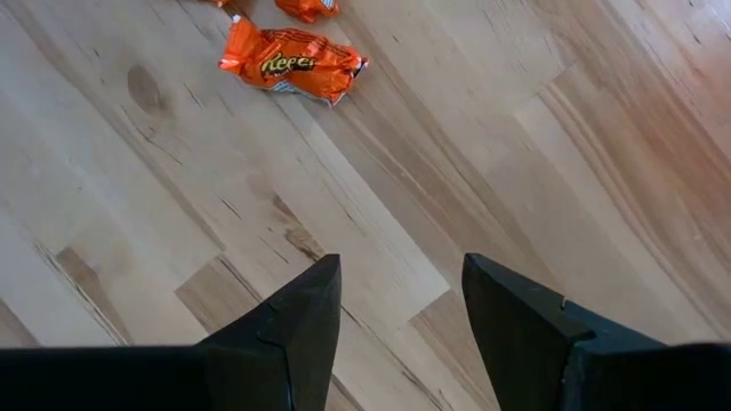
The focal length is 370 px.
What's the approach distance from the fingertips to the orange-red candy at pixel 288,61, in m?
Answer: About 0.109 m along the axis.
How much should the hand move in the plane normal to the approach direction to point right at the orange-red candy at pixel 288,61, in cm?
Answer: Move 5.5 cm left and 5.9 cm up.
